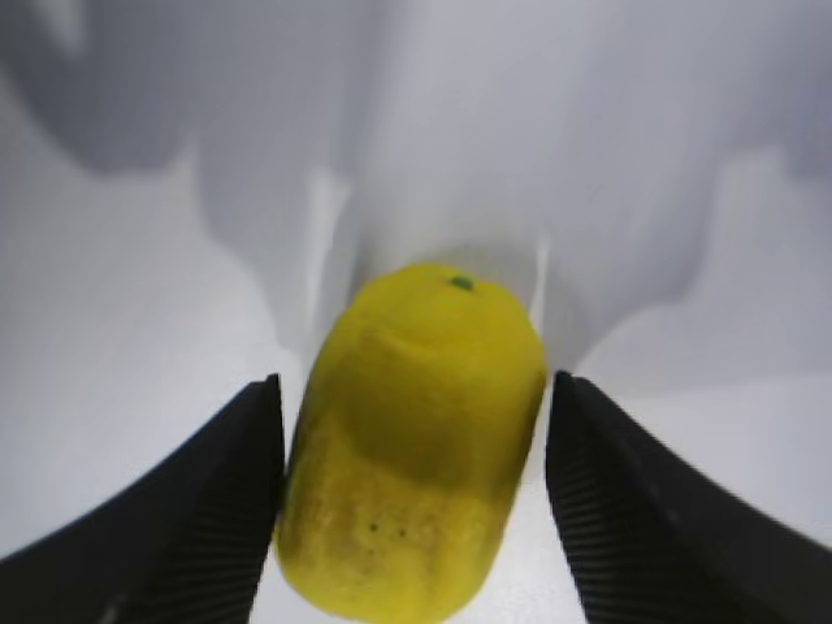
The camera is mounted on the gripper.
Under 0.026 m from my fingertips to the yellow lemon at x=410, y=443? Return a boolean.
True
